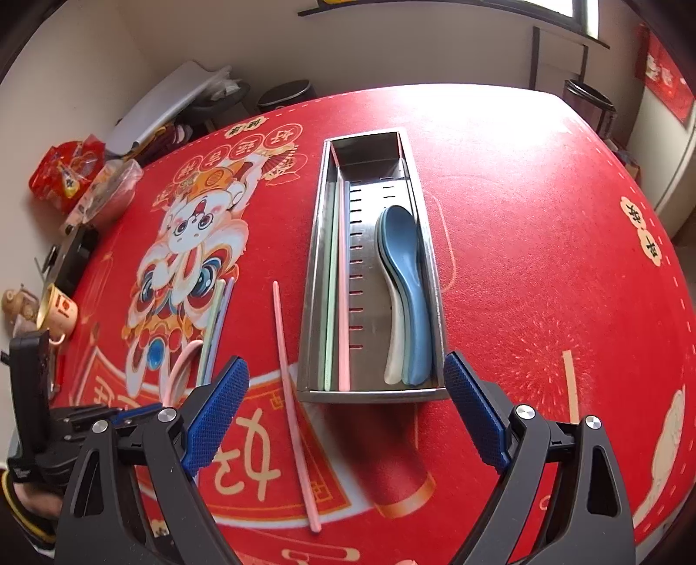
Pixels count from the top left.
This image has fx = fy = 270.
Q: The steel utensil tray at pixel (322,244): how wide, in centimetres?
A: 9.4
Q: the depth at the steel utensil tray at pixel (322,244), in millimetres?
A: 225
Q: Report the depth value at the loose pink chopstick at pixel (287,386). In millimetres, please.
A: 203
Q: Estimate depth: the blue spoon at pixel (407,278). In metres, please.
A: 0.197
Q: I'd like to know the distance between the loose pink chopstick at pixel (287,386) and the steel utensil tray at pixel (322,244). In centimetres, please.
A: 12.2
